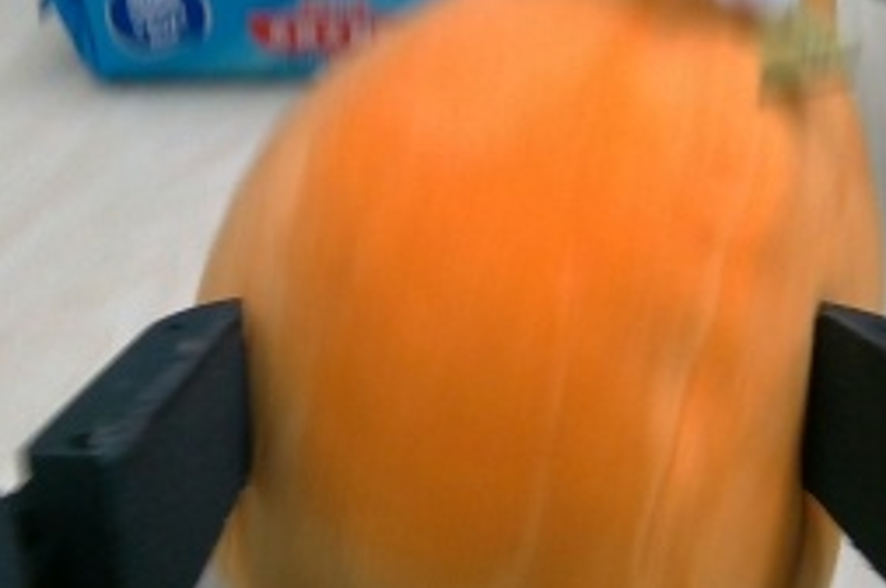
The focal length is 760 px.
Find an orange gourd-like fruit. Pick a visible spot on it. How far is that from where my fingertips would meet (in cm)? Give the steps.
Where the fingertips would meet: pixel (519, 344), depth: about 11.4 cm
Orange gourd-like fruit: pixel (537, 313), depth: about 7.6 cm
Forward = object depth - fingertip depth = 7.6 - 11.4 = -3.8 cm
Right of the fingertips: about -0.1 cm
Down from the fingertips: about -0.6 cm
Total distance = sqrt(forward^2 + right^2 + down^2) = sqrt((-3.8)^2 + (-0.1)^2 + (-0.6)^2) = 3.8 cm
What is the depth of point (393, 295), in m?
0.080
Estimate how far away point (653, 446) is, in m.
0.076
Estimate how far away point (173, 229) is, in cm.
23.7
